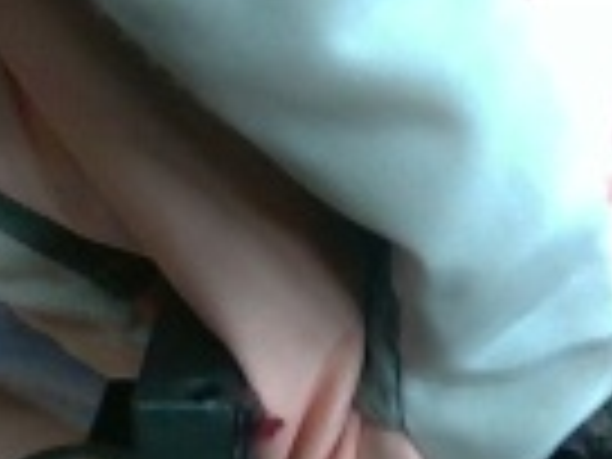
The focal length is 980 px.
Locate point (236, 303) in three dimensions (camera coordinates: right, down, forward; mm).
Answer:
(-6, 6, 77)

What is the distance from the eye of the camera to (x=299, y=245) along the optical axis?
0.255 ft

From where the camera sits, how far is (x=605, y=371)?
2.99 inches

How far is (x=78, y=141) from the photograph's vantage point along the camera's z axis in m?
0.077

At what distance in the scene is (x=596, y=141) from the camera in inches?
2.90

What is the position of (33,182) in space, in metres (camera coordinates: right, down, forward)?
(-0.023, -0.004, 0.083)

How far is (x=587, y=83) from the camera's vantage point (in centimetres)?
7.3

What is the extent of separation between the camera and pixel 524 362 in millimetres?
74

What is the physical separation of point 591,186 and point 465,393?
1.8cm

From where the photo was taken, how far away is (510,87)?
0.209ft

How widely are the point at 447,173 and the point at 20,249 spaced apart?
1.70 inches

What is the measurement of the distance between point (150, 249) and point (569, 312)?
3.3 centimetres

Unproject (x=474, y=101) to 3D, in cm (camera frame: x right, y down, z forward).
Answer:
(1.1, -0.8, 6.2)

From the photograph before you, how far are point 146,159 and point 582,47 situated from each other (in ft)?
0.110

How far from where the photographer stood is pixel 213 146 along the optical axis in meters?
0.076

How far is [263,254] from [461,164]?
2.0cm

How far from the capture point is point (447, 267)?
2.70 inches
